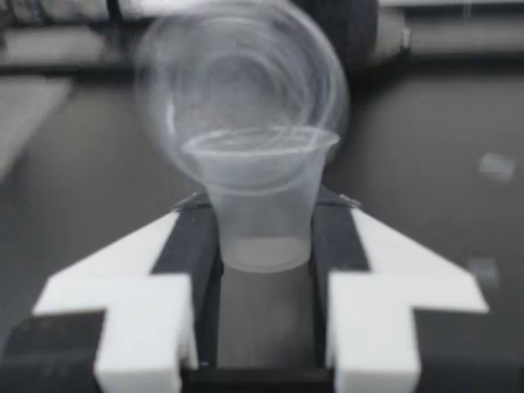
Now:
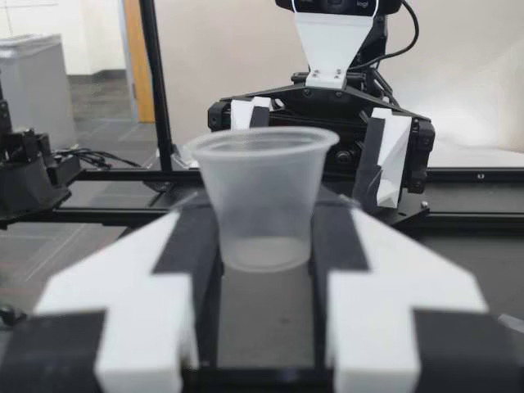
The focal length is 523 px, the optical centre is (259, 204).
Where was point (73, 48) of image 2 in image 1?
out of view
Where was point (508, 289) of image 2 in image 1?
[492, 134]
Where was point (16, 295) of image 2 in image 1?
out of view
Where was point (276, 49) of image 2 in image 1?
out of view
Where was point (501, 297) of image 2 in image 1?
[485, 143]
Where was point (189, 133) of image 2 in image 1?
out of view
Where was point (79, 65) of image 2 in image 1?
out of view
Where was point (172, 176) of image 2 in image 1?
[124, 29]
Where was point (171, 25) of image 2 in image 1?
out of view
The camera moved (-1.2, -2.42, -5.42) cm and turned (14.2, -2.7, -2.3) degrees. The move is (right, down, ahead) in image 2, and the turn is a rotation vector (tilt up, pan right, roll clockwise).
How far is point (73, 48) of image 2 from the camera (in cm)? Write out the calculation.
Same point in image 1: out of view, so can't triangulate
Depth by eye ≈ 430.9 cm
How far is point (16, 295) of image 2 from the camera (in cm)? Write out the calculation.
Same point in image 1: out of view, so can't triangulate
Depth by eye ≈ 197.3 cm
